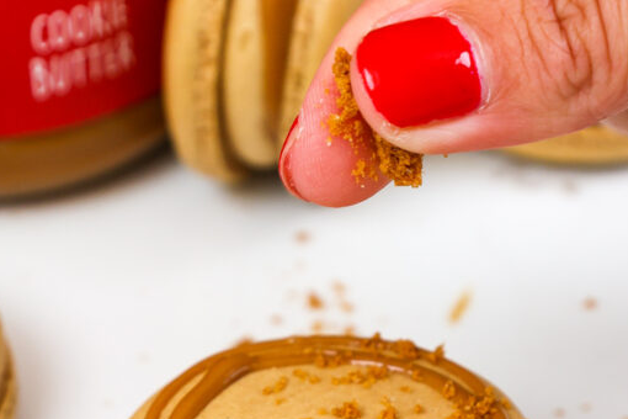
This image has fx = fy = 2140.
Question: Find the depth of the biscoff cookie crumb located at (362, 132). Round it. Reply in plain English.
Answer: Approximately 9 inches.

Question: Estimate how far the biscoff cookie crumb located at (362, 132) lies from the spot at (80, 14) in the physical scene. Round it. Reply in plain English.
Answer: ~3 inches

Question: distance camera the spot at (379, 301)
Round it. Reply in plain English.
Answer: 12 inches or so.

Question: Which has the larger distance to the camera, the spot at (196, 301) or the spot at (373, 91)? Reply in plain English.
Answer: The spot at (196, 301) is the farther one.

